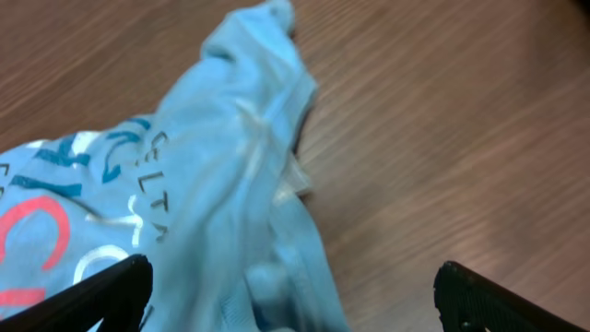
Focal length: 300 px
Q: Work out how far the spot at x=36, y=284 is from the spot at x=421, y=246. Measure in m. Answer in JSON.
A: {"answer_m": 0.225}
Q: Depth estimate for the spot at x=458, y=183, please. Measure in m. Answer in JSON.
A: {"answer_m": 0.204}
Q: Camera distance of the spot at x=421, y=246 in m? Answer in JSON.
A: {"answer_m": 0.200}
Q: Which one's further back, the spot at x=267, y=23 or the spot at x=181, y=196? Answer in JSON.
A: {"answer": "spot at x=267, y=23"}
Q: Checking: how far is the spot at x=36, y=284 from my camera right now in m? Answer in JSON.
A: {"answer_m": 0.155}
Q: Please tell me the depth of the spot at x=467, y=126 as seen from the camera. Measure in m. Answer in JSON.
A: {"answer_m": 0.208}
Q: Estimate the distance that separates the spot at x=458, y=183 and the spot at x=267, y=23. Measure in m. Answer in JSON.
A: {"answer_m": 0.168}
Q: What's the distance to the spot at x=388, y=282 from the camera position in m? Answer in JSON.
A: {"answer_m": 0.199}
